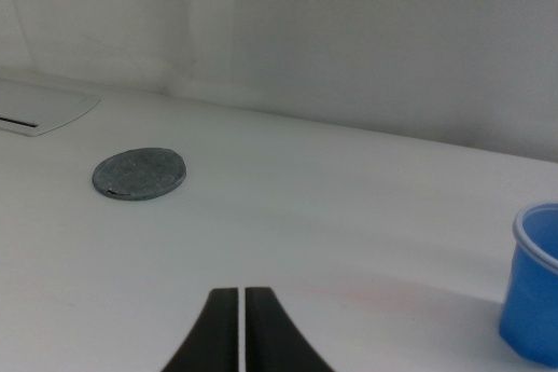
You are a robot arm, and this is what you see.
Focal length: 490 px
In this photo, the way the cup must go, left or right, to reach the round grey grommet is left.
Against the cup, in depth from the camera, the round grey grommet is farther.
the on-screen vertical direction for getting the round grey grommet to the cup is down
